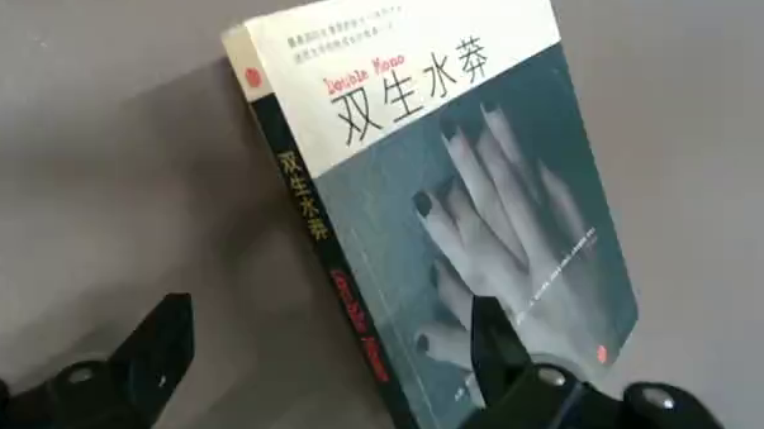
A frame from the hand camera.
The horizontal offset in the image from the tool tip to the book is 2.7 cm right.
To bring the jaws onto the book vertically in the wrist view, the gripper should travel 6.3 cm up.
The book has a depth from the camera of 17.8 cm.
